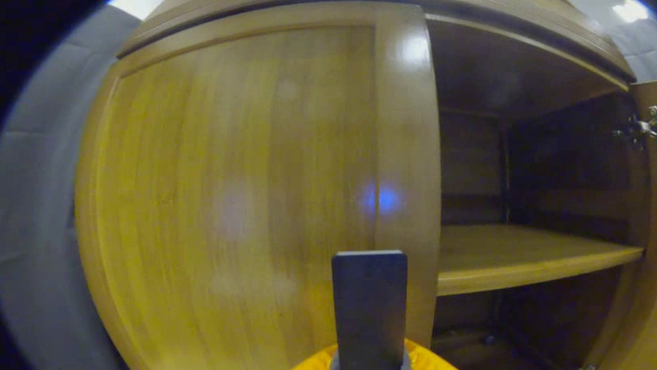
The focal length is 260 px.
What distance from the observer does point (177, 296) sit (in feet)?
0.502

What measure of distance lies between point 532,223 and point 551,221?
6.0 cm

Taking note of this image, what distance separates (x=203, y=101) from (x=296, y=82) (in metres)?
0.069

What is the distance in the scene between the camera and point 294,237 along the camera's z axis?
0.500ft

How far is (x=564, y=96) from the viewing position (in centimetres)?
25.2

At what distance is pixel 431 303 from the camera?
13.1cm

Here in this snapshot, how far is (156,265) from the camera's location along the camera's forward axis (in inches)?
6.13

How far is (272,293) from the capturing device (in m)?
0.150

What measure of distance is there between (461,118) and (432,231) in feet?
1.593

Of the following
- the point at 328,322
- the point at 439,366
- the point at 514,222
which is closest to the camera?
the point at 439,366

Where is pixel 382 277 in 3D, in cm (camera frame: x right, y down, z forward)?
(2.1, 4.2, 9.6)

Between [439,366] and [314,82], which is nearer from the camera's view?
[439,366]

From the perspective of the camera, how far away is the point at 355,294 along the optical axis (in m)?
0.096

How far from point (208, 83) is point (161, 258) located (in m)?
0.147

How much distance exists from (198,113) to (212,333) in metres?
0.180

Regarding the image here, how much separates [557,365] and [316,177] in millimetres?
507

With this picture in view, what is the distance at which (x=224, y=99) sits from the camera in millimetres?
163

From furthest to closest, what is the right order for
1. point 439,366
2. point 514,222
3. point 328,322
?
point 514,222 → point 328,322 → point 439,366

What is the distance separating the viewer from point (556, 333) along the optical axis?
238 millimetres

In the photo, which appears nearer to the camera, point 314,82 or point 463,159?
point 314,82

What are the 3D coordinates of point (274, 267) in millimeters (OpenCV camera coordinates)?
(-35, 57, 152)

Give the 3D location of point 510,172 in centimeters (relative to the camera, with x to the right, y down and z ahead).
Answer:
(39.5, -4.8, 47.2)

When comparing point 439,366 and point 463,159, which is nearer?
point 439,366
